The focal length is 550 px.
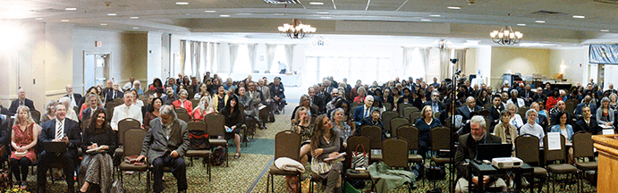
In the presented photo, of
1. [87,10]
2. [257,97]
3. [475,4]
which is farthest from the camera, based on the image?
[257,97]

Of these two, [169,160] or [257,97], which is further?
[257,97]

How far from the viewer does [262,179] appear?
8118 mm

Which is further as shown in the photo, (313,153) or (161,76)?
(161,76)

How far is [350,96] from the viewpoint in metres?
14.3

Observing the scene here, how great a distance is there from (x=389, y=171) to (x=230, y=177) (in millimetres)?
2683

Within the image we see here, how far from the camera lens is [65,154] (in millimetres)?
7297

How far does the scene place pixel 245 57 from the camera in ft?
106

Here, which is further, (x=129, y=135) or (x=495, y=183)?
(x=129, y=135)

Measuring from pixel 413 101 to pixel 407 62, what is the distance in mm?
19946

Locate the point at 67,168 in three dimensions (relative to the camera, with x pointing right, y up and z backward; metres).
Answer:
(-2.98, -0.90, -7.17)

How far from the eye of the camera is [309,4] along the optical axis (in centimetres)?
926

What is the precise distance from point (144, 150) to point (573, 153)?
5.66m

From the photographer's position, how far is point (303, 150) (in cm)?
719

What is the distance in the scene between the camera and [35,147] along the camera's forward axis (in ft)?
25.2

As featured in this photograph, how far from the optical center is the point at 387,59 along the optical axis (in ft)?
110

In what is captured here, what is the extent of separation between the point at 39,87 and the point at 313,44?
58.7 feet

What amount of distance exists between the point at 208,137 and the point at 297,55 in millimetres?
23040

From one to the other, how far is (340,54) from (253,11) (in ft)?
74.5

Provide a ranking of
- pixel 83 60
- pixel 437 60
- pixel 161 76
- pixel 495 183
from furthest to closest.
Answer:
pixel 437 60
pixel 161 76
pixel 83 60
pixel 495 183

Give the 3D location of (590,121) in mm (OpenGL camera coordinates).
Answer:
(4664, -421, -8806)

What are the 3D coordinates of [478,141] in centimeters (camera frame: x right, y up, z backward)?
(191, -51, -612)

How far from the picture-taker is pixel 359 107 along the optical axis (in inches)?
423
